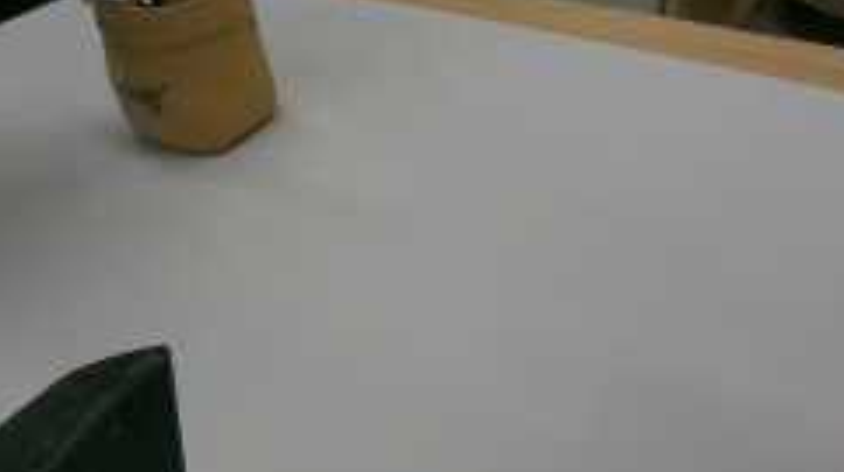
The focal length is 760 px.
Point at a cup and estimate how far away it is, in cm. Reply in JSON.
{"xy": [183, 47], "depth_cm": 35.5}
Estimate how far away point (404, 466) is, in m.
0.240
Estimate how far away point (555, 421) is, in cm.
24.8
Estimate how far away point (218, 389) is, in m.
0.272
